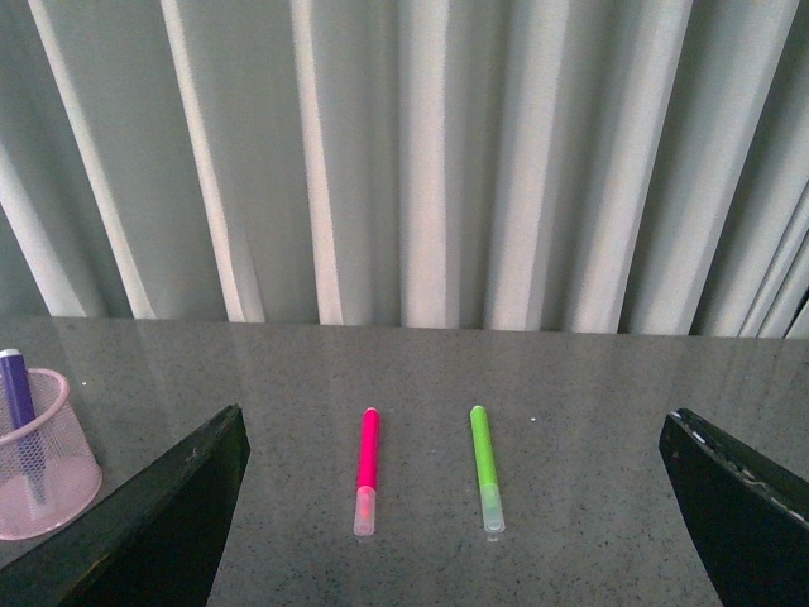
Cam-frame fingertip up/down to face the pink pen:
Down
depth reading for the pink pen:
45.1 cm
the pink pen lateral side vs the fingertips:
Left
